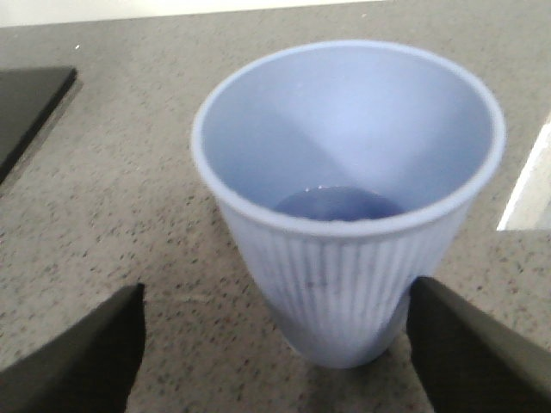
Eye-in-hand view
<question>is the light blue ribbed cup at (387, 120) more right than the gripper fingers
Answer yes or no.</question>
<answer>yes</answer>
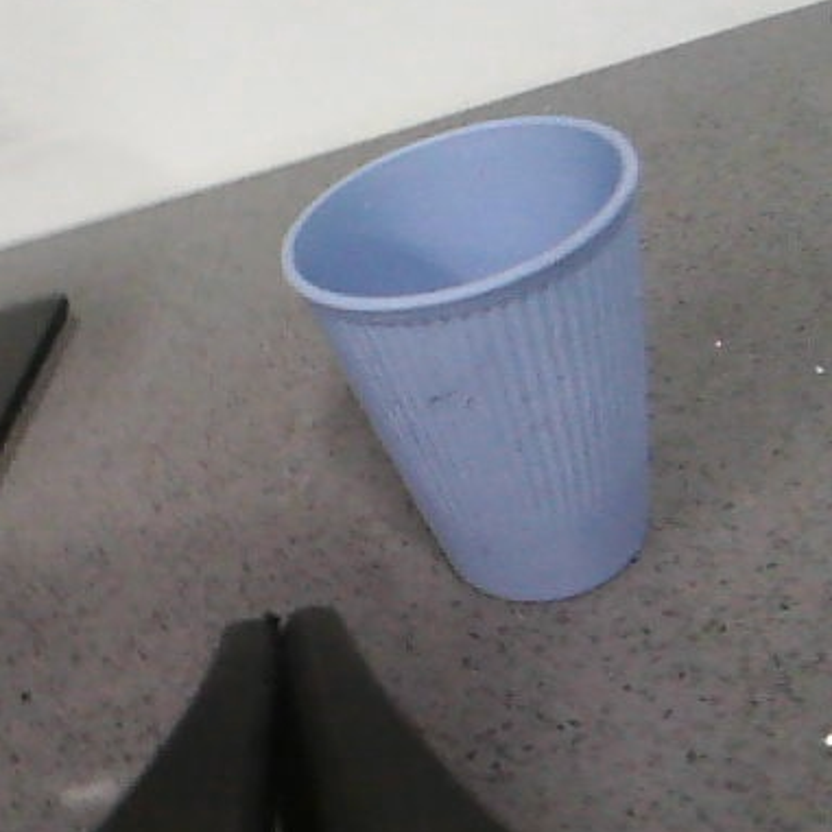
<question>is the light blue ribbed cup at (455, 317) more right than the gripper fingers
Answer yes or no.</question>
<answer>yes</answer>
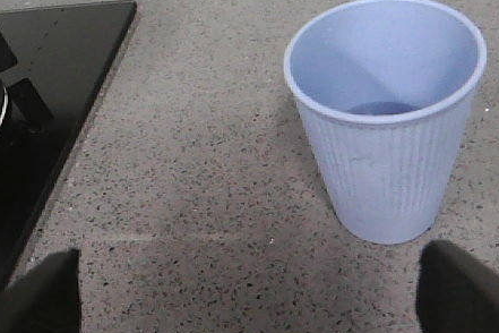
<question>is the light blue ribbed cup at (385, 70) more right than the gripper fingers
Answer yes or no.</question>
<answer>yes</answer>
